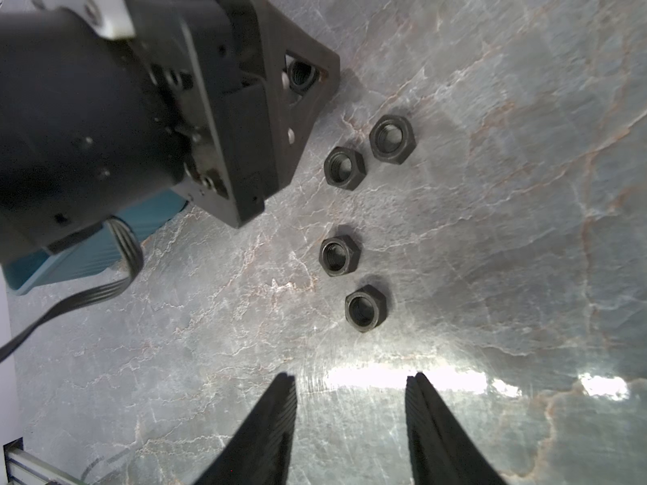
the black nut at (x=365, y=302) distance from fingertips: 0.060 m
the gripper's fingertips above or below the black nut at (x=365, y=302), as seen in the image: below
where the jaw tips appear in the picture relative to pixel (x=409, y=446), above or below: above
